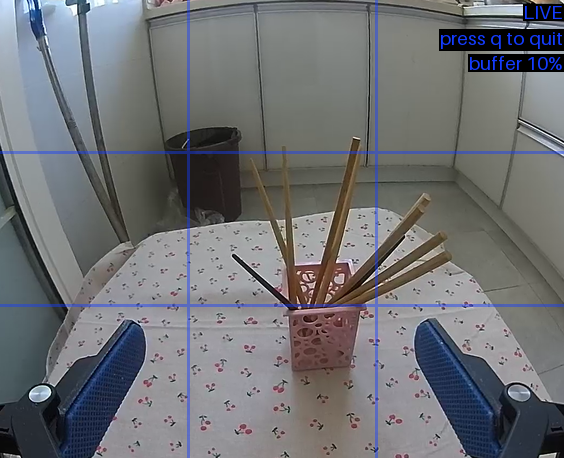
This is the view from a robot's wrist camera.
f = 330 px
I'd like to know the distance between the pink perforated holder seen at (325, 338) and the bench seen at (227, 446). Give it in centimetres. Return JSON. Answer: {"value_cm": 14.9}
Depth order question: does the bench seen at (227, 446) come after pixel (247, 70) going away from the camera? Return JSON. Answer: {"value": false}
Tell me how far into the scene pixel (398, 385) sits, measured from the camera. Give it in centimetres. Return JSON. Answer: {"value_cm": 32.3}
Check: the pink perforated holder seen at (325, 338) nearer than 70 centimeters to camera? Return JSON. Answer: {"value": true}
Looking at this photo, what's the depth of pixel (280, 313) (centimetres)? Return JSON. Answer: {"value_cm": 43.0}
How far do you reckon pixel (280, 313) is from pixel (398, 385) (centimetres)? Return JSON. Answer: {"value_cm": 17.9}
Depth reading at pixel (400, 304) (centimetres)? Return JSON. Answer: {"value_cm": 42.7}
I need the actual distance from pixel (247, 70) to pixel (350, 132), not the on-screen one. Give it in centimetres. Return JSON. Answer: {"value_cm": 45.7}
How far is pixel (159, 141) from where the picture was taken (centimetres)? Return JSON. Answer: {"value_cm": 118.8}
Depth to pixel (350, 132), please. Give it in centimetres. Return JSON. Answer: {"value_cm": 123.8}
